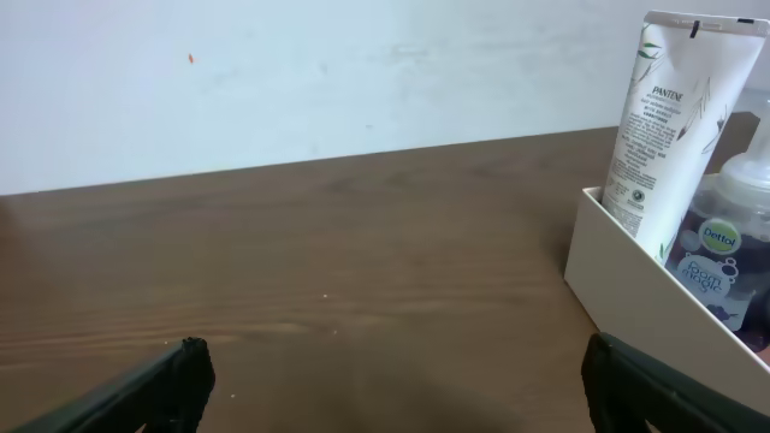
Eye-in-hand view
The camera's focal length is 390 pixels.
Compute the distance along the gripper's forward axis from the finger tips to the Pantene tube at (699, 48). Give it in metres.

0.145 metres.

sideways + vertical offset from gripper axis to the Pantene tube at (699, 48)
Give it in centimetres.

Right by 16.0 centimetres / up by 6.3 centimetres.

